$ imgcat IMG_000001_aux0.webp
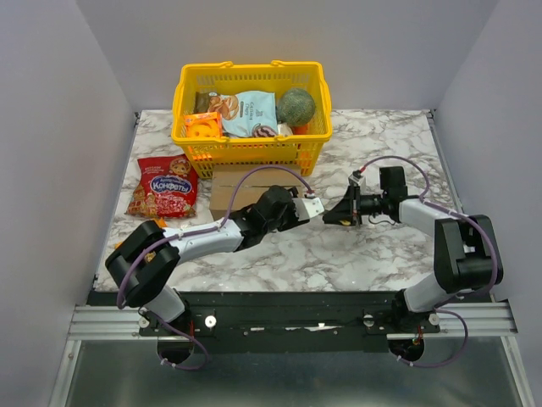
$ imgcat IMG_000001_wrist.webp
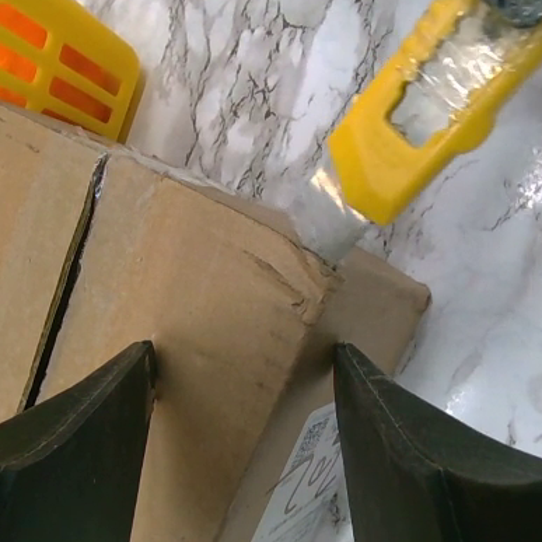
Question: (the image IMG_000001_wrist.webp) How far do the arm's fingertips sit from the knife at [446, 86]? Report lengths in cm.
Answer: 8.3 centimeters

